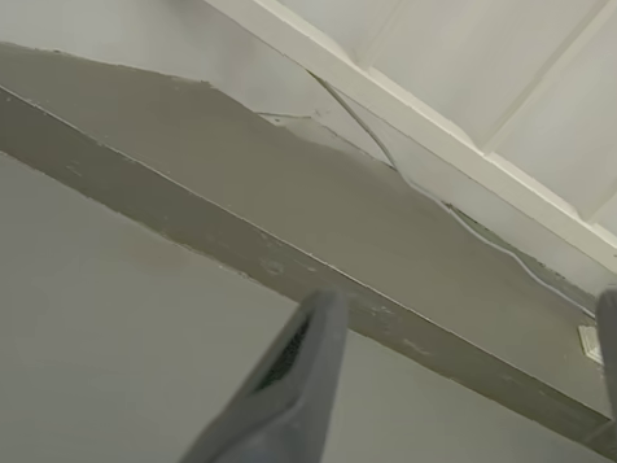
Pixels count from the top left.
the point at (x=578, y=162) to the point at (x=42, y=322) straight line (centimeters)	85.8
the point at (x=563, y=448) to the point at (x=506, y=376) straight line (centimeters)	16.2
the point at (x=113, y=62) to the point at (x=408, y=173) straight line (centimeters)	47.9
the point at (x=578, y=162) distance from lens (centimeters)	107.1
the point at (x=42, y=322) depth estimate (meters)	0.665
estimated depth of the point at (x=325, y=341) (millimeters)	97
